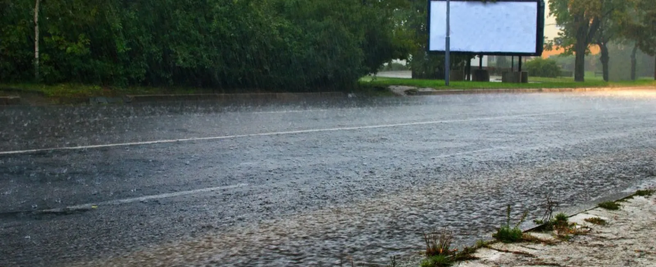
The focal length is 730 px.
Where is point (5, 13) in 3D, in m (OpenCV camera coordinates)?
(-9.30, -3.46, 21.03)

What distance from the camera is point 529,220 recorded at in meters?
5.85

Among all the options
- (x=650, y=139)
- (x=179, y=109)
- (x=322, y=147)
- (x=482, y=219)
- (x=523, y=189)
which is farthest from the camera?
(x=179, y=109)

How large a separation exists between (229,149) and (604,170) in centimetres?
480

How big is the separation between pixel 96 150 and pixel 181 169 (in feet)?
6.70

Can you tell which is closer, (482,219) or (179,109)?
(482,219)

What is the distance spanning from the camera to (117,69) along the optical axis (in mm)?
22141

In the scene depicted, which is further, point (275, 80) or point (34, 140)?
point (275, 80)

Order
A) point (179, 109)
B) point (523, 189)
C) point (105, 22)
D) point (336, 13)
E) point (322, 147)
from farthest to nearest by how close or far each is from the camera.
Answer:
point (336, 13) > point (105, 22) > point (179, 109) > point (322, 147) > point (523, 189)

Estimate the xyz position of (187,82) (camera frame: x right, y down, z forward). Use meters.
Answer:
(-4.72, -1.71, 24.58)

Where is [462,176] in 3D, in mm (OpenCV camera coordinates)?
(1498, 472, 8109)

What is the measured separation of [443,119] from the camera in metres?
15.6

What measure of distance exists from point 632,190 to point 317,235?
3782 millimetres

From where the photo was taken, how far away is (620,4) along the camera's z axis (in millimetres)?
57938

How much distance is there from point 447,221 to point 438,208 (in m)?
0.51

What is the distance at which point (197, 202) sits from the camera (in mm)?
6395

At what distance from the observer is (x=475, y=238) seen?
5191 millimetres

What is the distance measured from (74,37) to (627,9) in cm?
5193

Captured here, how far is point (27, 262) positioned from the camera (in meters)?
4.52

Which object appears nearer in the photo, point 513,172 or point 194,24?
point 513,172

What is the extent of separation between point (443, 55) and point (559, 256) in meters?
45.0

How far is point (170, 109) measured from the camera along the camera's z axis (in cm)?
1742

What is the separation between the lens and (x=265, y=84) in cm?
2586
